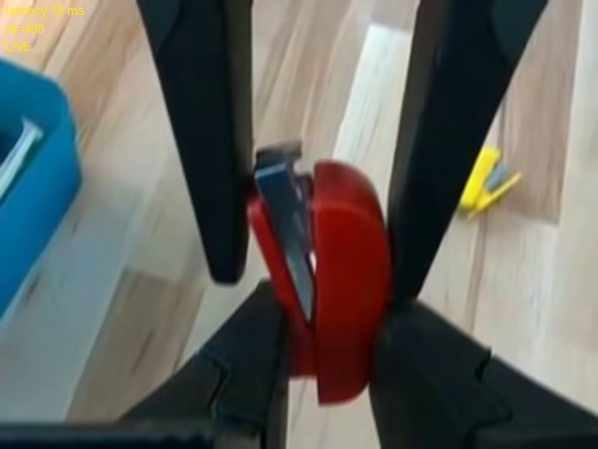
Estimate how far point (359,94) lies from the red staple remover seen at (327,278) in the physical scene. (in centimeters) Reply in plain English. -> The vector from the red staple remover seen at (327,278) to point (359,94) has a length of 27.2 centimetres.
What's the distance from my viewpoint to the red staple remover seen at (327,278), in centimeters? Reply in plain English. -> Measured from the camera, the red staple remover seen at (327,278) is 9.1 centimetres away.
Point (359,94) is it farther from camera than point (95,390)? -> Yes
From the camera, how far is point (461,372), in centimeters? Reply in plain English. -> The depth of point (461,372) is 7.1 centimetres.
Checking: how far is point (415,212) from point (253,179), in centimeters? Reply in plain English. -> Point (415,212) and point (253,179) are 2.7 centimetres apart.
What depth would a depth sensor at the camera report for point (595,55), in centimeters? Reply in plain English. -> Measured from the camera, point (595,55) is 37.7 centimetres away.
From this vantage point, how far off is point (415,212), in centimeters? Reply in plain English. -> The distance between the lens and point (415,212) is 8.8 centimetres.
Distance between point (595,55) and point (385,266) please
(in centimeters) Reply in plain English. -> Point (385,266) lies at a distance from point (595,55) of about 35.8 centimetres.
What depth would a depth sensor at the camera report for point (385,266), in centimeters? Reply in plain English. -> The estimated depth of point (385,266) from the camera is 9.1 centimetres.
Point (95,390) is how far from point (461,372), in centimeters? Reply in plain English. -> A string stretched from point (461,372) to point (95,390) would measure 24.2 centimetres.
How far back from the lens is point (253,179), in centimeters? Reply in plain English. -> From the viewpoint of this photo, point (253,179) is 9.5 centimetres away.
